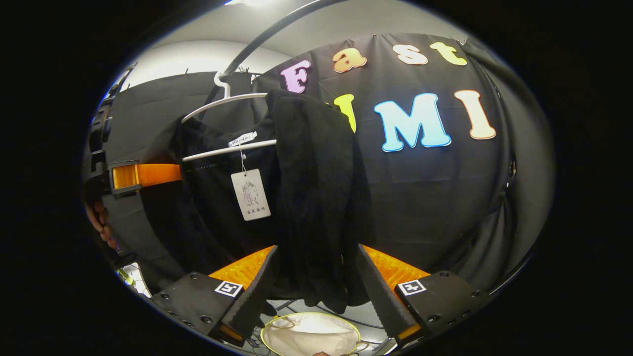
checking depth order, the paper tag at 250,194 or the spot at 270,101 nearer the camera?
spot at 270,101
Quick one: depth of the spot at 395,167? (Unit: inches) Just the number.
27.6
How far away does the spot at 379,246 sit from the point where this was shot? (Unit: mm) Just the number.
795
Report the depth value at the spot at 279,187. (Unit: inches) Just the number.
9.6
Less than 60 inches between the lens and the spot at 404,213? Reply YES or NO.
YES
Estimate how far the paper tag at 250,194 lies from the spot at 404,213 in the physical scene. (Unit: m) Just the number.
0.737
